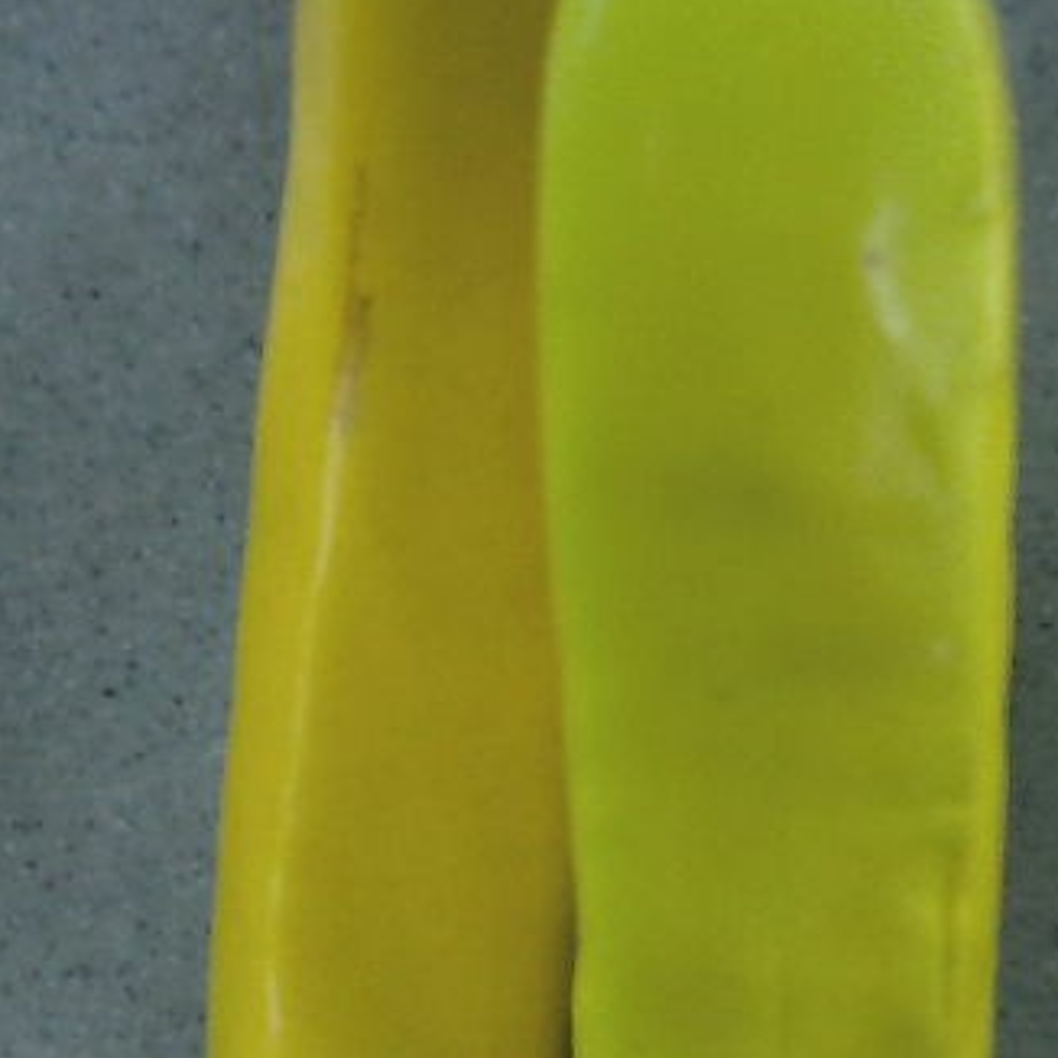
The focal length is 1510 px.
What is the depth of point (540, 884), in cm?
15.1
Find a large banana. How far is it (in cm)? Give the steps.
Position in the image: (777, 141)
Edges: (553, 545), (1007, 545)
Apparent size = 1007 - 553 = 454 px
Actual size ~ 4.2 cm
Distance = focal length * actual size / apparent size = 1510 * 4.2 / 454 = 14.0 cm
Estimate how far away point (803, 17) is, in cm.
12.7
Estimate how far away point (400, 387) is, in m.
0.15
